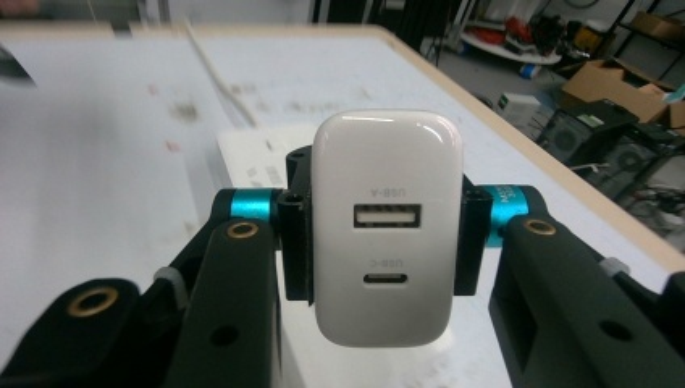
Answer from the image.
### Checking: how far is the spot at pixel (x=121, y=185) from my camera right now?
The spot at pixel (x=121, y=185) appears at a camera distance of 26 cm.

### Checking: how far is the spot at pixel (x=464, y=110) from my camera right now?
The spot at pixel (x=464, y=110) appears at a camera distance of 46 cm.

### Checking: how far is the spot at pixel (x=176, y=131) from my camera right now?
The spot at pixel (x=176, y=131) appears at a camera distance of 32 cm.

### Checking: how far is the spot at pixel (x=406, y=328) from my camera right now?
The spot at pixel (x=406, y=328) appears at a camera distance of 9 cm.

